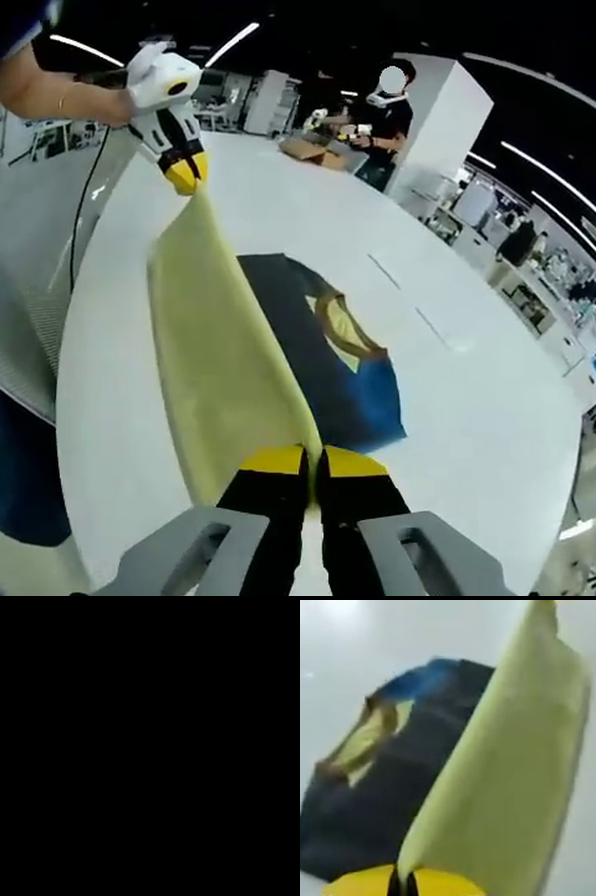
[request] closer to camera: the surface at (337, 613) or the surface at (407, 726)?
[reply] The surface at (407, 726), it seems.
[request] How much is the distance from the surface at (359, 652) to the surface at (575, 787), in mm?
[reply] That's roughly 436 millimetres.
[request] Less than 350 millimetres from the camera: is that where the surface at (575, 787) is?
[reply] Yes
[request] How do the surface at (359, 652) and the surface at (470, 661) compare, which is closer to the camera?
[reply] The surface at (470, 661), I think.
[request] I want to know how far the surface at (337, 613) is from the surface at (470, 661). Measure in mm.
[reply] Just about 493 millimetres.
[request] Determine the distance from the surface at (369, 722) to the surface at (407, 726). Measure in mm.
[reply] Best guess: 56 millimetres.
